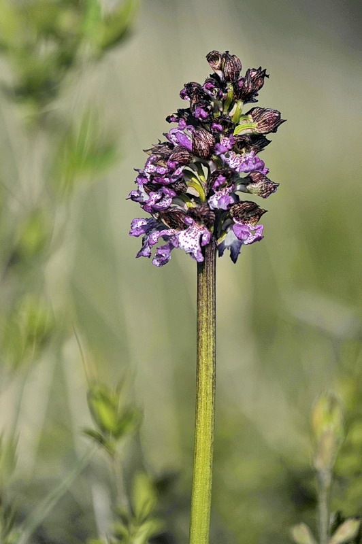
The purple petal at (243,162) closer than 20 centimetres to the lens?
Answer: No.
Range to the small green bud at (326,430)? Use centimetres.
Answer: 40.9 centimetres.
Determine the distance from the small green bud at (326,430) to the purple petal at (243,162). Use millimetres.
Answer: 122 millimetres.
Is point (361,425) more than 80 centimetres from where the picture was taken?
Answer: No.
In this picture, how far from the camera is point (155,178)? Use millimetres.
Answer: 398 millimetres.
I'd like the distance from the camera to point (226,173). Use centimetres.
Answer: 38.9 centimetres.
